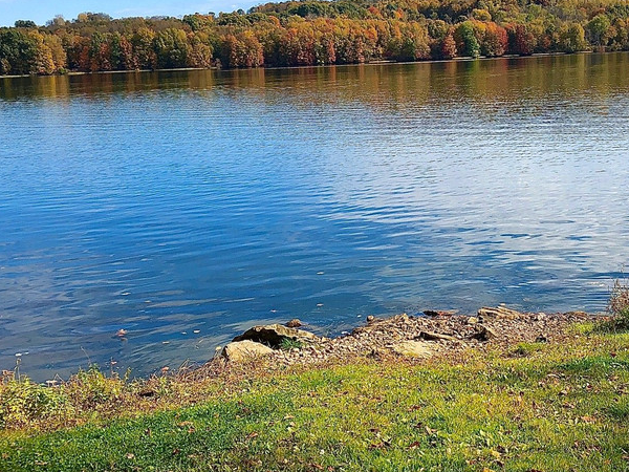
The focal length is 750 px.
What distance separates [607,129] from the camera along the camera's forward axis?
163ft

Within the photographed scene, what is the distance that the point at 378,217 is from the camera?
30362mm

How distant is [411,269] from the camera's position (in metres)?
23.7

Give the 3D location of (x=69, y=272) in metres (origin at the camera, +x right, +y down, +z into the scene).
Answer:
(-7.83, 1.16, 25.30)

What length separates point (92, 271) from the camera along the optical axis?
25273 millimetres

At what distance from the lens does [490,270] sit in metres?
23.0

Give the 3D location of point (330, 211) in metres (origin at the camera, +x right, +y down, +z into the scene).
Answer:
(0.74, -1.06, 32.04)

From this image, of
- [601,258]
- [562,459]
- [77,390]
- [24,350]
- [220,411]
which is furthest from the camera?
[601,258]

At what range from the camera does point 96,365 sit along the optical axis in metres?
17.5

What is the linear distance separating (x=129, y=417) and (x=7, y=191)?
103ft

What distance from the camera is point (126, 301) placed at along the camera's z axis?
2201cm

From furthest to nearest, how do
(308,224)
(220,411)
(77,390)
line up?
(308,224), (77,390), (220,411)

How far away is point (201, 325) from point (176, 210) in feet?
48.6

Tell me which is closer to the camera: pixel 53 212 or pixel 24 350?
pixel 24 350

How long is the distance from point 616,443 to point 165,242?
21.9 m

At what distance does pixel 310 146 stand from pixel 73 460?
42.4 meters

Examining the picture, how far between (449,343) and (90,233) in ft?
60.5

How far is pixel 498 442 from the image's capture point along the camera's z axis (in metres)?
9.03

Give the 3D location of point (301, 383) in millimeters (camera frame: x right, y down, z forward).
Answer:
(-208, 2608, 13386)

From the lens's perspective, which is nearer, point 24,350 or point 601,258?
point 24,350

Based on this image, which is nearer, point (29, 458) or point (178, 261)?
point (29, 458)

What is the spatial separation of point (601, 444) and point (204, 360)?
10748 mm

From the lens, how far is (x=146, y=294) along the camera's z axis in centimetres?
2263
